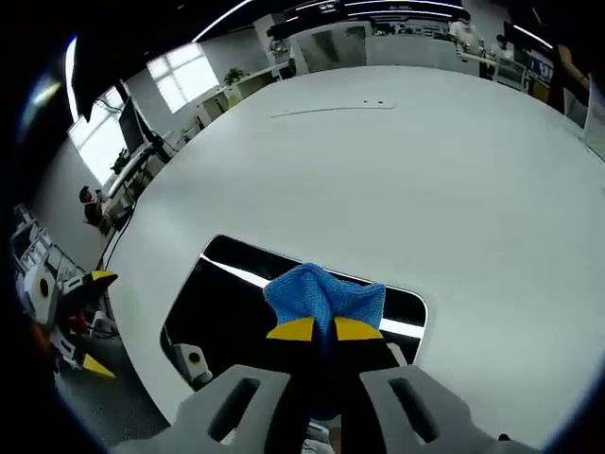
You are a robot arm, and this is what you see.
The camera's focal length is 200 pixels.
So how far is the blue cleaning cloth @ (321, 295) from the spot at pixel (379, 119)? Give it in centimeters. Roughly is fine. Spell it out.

thirty-two centimetres

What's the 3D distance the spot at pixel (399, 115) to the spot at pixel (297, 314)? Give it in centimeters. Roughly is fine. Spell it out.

thirty-six centimetres

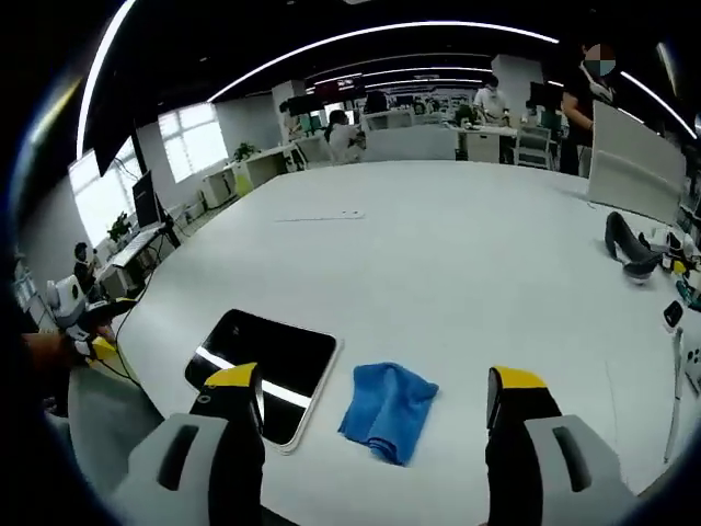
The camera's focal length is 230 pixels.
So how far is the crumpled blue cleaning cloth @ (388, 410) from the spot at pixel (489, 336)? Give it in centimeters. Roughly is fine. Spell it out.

sixteen centimetres

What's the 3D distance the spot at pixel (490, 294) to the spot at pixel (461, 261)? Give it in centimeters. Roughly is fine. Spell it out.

nine centimetres

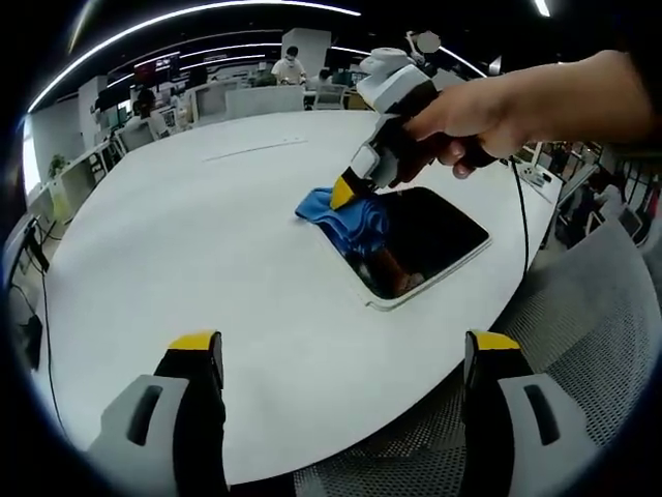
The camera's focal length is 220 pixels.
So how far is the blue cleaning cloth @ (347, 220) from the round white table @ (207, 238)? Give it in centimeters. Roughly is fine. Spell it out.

nineteen centimetres

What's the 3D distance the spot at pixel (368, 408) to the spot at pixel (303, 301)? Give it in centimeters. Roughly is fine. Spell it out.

eleven centimetres

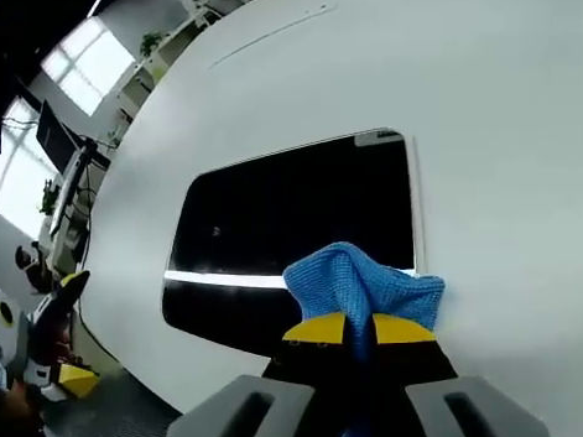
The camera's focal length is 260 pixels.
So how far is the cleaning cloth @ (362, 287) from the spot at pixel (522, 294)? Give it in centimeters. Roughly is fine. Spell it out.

nine centimetres

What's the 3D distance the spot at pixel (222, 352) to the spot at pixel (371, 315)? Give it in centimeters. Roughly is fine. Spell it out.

thirteen centimetres

